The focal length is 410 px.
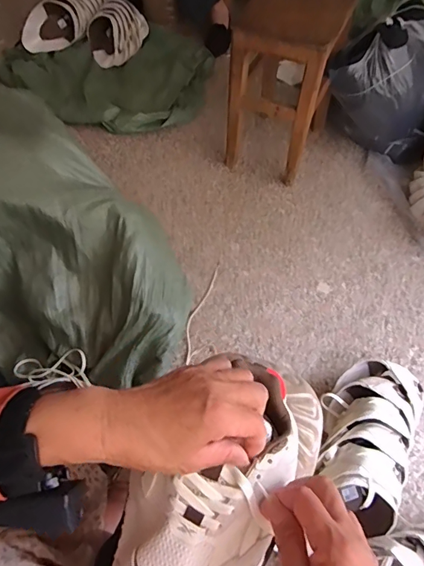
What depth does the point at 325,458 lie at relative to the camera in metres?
0.716

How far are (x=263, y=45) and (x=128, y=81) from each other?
0.660 meters

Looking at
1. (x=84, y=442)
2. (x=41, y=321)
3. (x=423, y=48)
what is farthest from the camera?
(x=423, y=48)

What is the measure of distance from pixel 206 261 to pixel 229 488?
0.758m

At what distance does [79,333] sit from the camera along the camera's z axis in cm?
84.2

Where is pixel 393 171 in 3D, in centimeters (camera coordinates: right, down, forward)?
(55.3, -33.8, 123.7)

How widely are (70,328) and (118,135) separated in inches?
27.53

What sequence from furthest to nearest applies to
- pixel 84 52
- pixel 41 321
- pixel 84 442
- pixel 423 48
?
1. pixel 84 52
2. pixel 423 48
3. pixel 41 321
4. pixel 84 442

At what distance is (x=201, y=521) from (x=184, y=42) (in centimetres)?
156.4

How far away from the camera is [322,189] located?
3.945ft

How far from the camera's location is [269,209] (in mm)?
1155

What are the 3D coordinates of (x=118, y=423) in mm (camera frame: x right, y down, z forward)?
(-63, 95, 279)

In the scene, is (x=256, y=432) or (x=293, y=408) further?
(x=293, y=408)

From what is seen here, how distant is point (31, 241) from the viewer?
0.831 m

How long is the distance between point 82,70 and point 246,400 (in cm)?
146.3

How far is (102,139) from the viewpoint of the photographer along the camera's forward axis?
125.4 centimetres

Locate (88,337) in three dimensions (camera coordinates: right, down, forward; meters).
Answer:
(-0.253, 0.112, 0.846)

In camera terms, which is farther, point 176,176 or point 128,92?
point 128,92

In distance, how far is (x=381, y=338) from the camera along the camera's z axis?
0.952m

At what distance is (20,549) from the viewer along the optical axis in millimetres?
377

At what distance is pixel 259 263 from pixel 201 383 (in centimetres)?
76.9

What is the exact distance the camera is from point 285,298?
1002mm

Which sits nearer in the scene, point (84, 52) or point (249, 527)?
point (249, 527)
